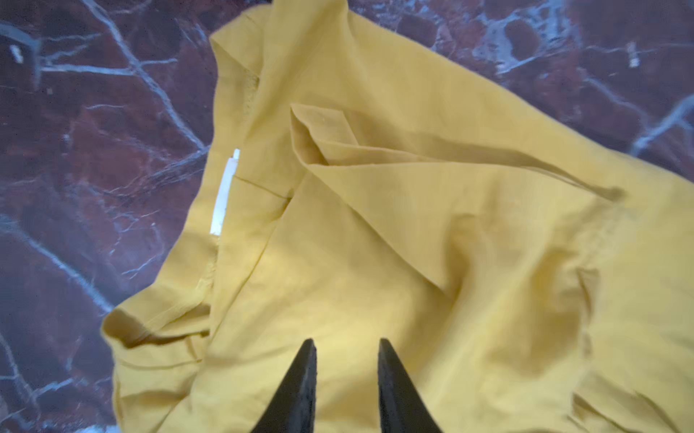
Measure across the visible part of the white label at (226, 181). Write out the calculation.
True size ≈ 4.4 cm
Edge pixels: (214, 234), (234, 150)
Apparent size = √((234 - 214)² + (234 - 150)²) = 86 px
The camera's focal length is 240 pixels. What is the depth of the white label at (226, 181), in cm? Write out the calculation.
Depth = focal length × true size / apparent size = 240 × 4.4 / 86 = 12.3 cm
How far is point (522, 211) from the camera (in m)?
0.12
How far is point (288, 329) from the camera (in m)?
0.13
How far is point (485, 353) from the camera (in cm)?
12.8
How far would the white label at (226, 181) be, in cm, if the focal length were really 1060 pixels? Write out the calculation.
Depth = focal length × true size / apparent size = 1060 × 4.4 / 86 = 54.2 cm
